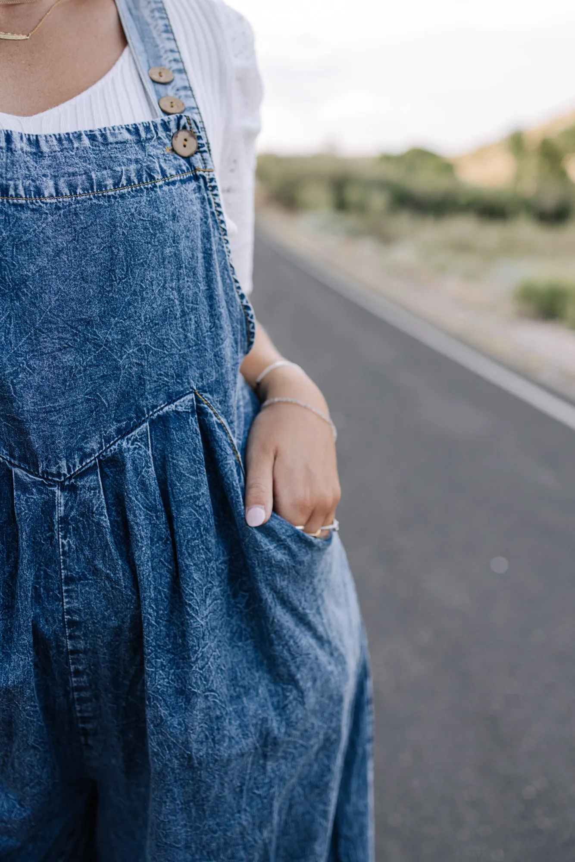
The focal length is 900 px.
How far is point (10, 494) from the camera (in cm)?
62.2
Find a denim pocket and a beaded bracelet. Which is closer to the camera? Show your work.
Denim pocket: at (240, 472), depth ≈ 68.8 cm
Beaded bracelet: at (306, 407), depth ≈ 76.5 cm
Compare the depths: 68.8 < 76.5
Closer: denim pocket
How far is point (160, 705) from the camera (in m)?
0.650
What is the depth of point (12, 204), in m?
0.573
